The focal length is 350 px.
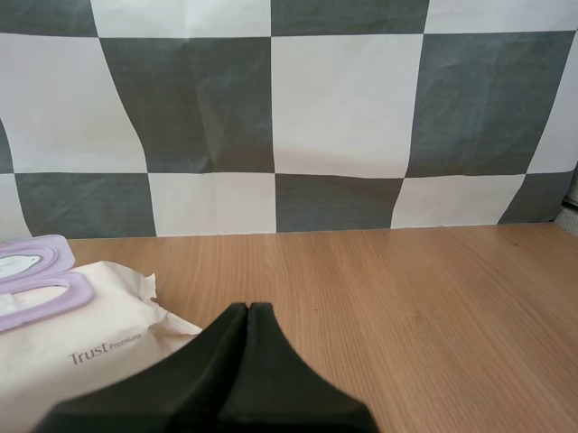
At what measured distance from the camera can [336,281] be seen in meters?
0.378

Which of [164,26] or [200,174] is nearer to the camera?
[164,26]

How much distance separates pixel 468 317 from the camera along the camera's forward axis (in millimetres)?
333

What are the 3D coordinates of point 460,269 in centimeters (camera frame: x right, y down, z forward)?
(19.5, 5.7, 40.2)

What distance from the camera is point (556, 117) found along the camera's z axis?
16.03 inches

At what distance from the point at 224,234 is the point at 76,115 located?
0.214 meters

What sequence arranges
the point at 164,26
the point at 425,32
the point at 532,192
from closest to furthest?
the point at 164,26, the point at 425,32, the point at 532,192

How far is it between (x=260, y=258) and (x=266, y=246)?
0.027 meters

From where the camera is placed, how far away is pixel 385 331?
31.6 cm

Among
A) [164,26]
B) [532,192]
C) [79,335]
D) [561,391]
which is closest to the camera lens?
[79,335]

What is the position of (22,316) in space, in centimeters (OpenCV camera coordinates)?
(-16.3, 5.8, 20.9)

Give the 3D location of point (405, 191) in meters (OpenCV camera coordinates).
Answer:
(0.146, -0.036, 0.447)

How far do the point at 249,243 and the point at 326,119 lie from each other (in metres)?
0.178

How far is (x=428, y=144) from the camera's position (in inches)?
16.16

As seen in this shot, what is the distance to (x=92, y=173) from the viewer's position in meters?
0.419

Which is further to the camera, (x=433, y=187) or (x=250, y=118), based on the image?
(x=433, y=187)

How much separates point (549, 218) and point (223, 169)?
1.528ft

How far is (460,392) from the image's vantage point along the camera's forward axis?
261mm

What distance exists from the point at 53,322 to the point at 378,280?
296mm

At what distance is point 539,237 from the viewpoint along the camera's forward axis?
0.468 metres

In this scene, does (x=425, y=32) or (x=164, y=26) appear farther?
(x=425, y=32)

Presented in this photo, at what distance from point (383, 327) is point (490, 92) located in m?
0.285

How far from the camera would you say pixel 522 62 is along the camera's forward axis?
37.3cm
